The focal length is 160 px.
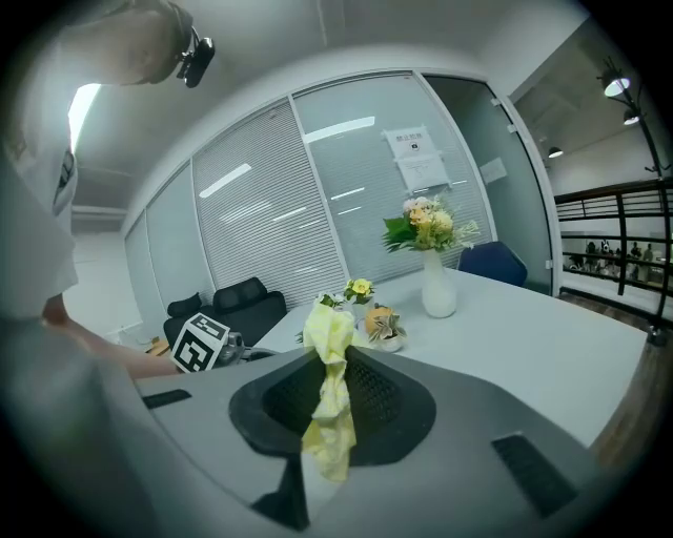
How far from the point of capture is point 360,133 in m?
0.902

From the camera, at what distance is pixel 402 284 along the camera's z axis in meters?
0.822

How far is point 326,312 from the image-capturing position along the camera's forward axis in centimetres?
11.5

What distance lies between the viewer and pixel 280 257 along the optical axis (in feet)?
3.521

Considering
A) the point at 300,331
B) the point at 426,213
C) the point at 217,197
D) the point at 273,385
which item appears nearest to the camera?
the point at 273,385

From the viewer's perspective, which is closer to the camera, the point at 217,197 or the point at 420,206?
the point at 420,206

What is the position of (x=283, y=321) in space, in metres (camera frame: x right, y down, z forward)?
(-0.284, 0.294, 0.846)

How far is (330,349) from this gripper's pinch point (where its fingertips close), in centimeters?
0.8

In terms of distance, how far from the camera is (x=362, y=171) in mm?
942

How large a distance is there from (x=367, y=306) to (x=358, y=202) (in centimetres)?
70.6

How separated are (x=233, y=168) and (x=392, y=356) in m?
1.558

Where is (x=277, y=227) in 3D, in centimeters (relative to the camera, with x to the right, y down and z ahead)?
(-39.6, -28.8, 105.3)

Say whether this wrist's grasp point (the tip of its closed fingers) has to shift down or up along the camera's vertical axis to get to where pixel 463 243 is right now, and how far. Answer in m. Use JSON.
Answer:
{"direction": "up", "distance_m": 0.114}

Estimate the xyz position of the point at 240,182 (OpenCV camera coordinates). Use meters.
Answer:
(-0.736, -0.681, 1.052)

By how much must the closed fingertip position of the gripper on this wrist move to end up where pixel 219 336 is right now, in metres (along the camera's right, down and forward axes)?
(-0.163, 0.048, 0.088)

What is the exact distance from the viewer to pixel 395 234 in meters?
0.390

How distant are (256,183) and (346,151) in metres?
0.694

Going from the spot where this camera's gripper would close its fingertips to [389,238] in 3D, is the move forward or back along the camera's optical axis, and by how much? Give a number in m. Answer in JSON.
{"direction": "forward", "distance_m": 0.307}

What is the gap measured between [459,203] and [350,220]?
0.770 metres

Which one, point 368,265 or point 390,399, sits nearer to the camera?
point 390,399

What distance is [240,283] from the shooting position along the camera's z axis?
101.0 cm

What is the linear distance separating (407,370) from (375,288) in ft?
2.896

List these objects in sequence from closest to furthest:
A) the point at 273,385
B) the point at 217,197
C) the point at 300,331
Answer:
the point at 273,385 → the point at 300,331 → the point at 217,197

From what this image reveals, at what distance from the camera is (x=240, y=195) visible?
106.5cm

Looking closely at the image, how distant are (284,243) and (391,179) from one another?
83.8 cm

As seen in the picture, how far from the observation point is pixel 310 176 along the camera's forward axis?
98.6cm
